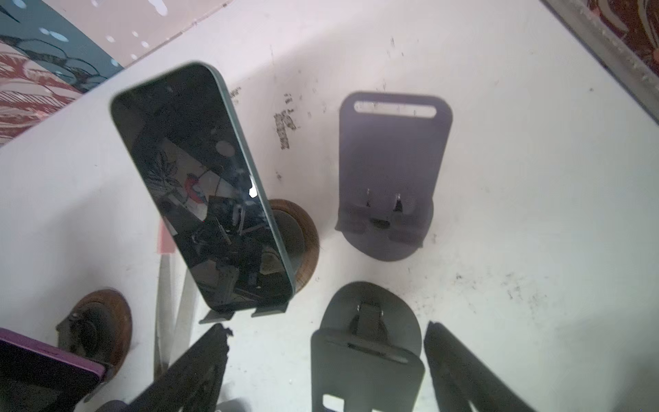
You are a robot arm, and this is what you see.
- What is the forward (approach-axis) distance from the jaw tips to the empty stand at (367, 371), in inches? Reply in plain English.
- Approx. 0.4 inches.
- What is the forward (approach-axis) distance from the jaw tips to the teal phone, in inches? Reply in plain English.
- Approx. 2.7 inches.
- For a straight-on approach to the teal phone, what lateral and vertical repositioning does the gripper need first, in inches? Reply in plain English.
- You'd go 2.9 inches left and 1.3 inches up.
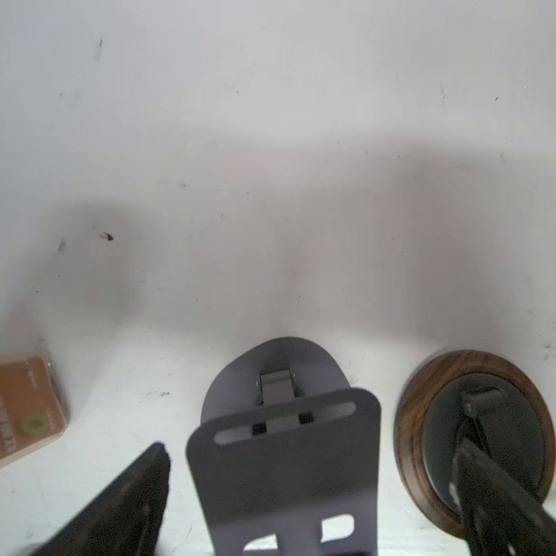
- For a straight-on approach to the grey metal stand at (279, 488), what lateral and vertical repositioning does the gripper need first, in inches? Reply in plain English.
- You'd go 0.3 inches left and 0.6 inches down.
